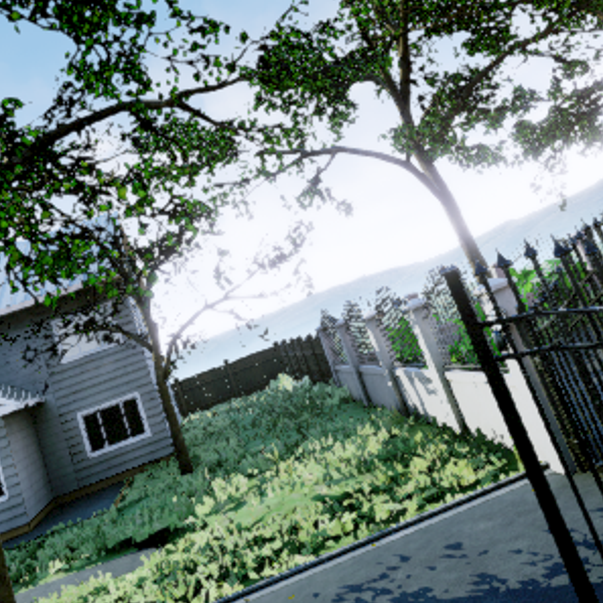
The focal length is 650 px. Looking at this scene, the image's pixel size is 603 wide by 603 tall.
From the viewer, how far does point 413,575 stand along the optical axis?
7.89 m

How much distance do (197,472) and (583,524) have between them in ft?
34.4

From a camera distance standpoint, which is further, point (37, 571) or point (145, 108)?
point (37, 571)

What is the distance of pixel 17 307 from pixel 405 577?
16010mm

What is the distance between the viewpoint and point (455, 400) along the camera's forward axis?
1255 centimetres

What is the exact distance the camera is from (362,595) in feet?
25.7

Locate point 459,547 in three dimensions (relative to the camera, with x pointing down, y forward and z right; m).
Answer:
(2.70, 8.20, 1.74)

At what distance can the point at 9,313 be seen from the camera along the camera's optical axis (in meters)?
20.1

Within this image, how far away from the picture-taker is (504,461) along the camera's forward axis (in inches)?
411

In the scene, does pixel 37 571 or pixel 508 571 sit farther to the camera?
pixel 37 571

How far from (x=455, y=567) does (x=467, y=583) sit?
0.46m

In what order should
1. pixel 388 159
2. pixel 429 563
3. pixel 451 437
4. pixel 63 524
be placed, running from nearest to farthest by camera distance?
pixel 429 563 → pixel 451 437 → pixel 63 524 → pixel 388 159

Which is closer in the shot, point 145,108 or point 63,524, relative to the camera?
point 145,108

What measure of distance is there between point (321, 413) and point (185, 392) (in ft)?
50.8

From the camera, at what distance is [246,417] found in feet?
83.9

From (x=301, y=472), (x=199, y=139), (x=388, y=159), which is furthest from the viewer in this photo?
(x=388, y=159)

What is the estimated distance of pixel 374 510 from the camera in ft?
34.3

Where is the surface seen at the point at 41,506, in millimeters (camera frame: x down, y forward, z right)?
(5605, 18911, -7399)

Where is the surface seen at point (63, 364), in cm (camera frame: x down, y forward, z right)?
(190, 2073, -765)

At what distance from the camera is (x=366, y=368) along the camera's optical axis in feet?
59.2

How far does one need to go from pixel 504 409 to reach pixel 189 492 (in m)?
11.7

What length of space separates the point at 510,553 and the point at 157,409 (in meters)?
15.1

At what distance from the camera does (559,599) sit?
639 cm
